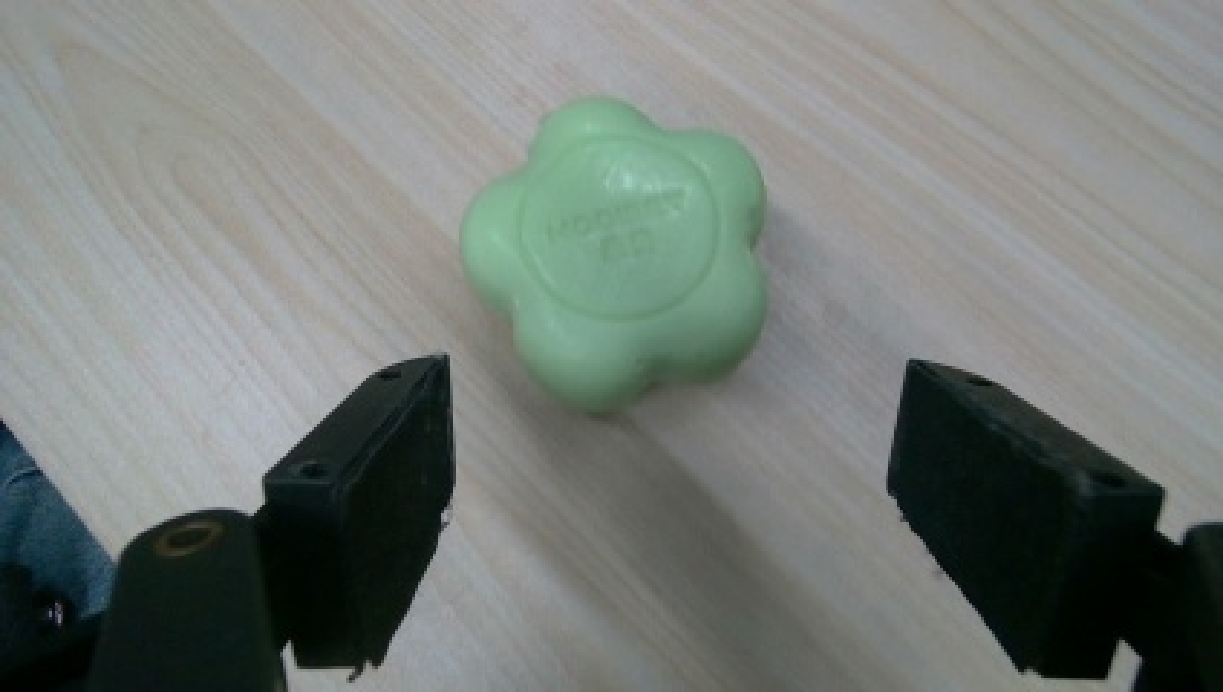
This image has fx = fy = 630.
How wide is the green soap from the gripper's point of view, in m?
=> 0.062
